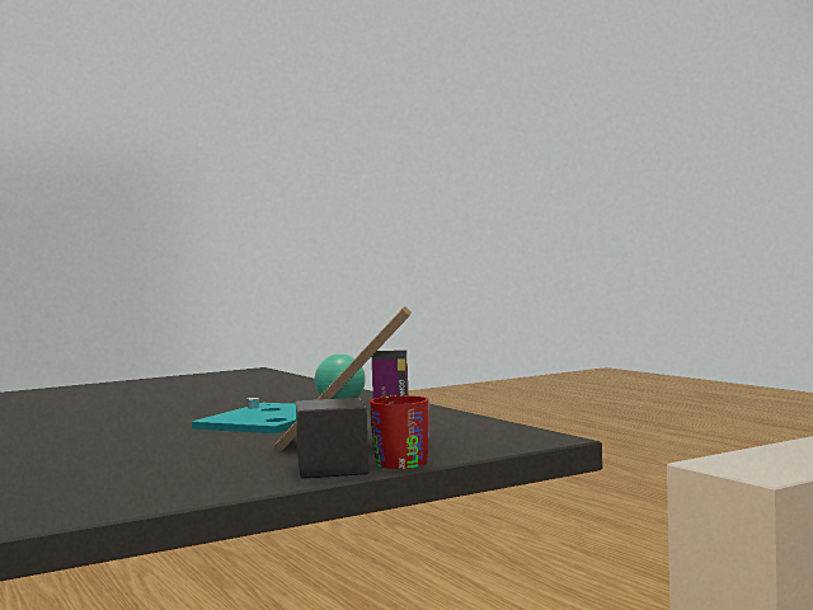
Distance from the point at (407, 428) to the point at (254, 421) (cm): 29.7 cm
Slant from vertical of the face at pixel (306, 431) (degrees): 0 degrees
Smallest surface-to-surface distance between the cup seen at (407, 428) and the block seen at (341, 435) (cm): 0.7 cm
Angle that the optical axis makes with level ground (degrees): 3 degrees
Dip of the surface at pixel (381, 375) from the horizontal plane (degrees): 90 degrees
